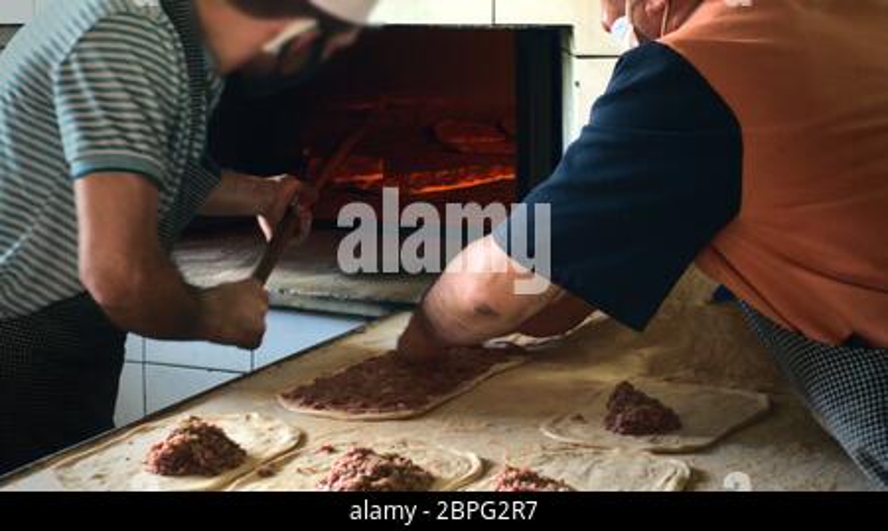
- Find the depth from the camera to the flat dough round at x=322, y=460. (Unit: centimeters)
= 228.3
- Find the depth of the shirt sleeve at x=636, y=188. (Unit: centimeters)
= 215.4
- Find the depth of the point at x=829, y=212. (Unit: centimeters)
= 216.9
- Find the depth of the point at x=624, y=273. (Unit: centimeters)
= 218.4
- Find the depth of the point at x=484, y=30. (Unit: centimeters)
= 303.8
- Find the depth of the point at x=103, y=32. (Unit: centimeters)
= 177.8
